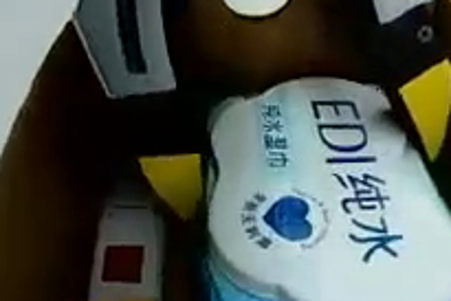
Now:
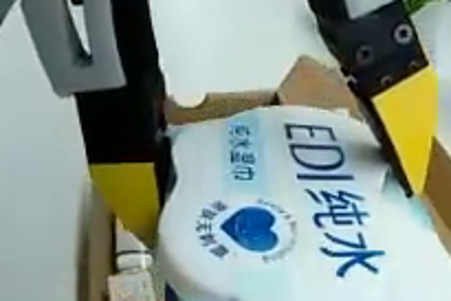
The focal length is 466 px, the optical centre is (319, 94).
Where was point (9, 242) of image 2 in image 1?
out of view
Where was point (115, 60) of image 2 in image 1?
moved
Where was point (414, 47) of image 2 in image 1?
moved
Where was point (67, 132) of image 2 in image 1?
hidden
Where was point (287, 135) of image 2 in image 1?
moved
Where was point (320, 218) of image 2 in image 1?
moved
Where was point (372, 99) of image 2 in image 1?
moved
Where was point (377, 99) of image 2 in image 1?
moved
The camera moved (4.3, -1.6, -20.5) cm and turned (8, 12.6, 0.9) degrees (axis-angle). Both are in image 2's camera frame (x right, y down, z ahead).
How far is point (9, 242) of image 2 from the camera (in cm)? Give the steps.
Same point in image 1: out of view, so can't triangulate
Estimated depth ≈ 30.9 cm
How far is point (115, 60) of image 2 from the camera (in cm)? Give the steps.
Same point in image 1: it moved, so can't triangulate
Estimated depth ≈ 11.4 cm
